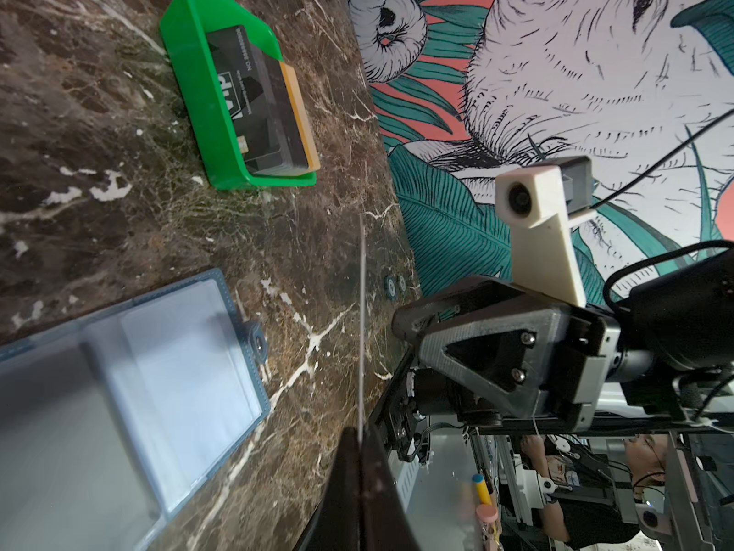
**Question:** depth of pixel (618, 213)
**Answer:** About 593 millimeters.

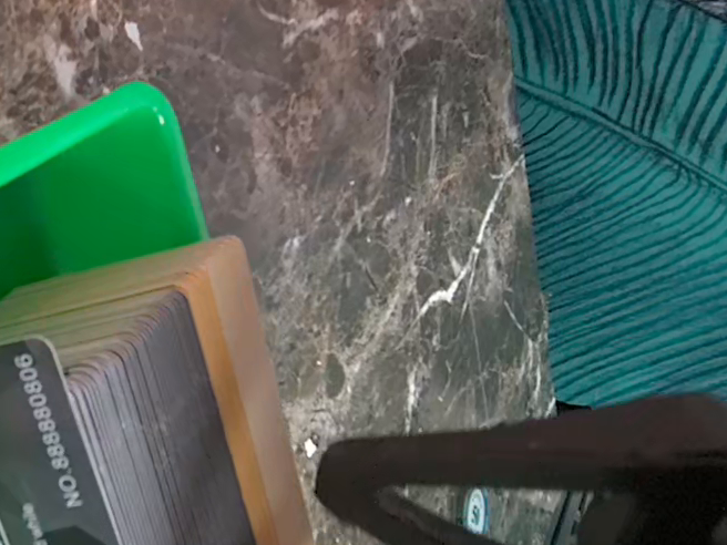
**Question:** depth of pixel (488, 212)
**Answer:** About 482 millimeters.

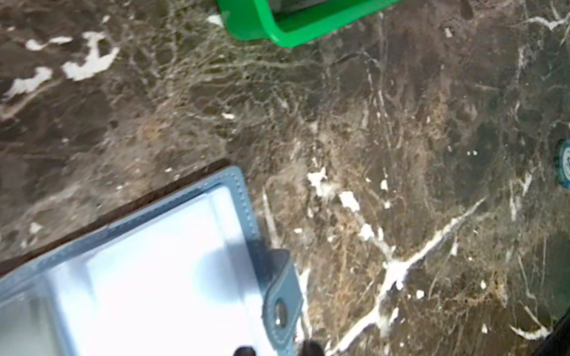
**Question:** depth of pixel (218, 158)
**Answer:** About 197 millimeters.

